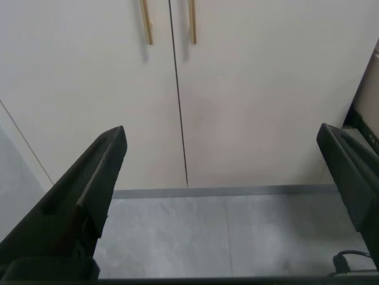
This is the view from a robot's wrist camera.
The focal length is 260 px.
- What is the distance between the camera and the cabinet doors at (252,87), in meters? Answer in a sentence.
- From where the picture was taken, the cabinet doors at (252,87) are about 0.554 meters away.
- What is the Euclidean distance between the spot at (53,41) and the cabinet doors at (252,87), in meters? Answer in a sentence.
- The segment joining the spot at (53,41) and the cabinet doors at (252,87) has a length of 0.401 meters.
- Is the spot at (27,159) at less than 0.4 meters from the camera? (Y/N)
- N.
- Is the spot at (249,204) less than 0.58 meters out from the lens? (Y/N)
- N.
- For this image, determine the depth of the spot at (220,187). Answer in meters. Tell me briefly.
- The depth at the spot at (220,187) is 0.772 meters.
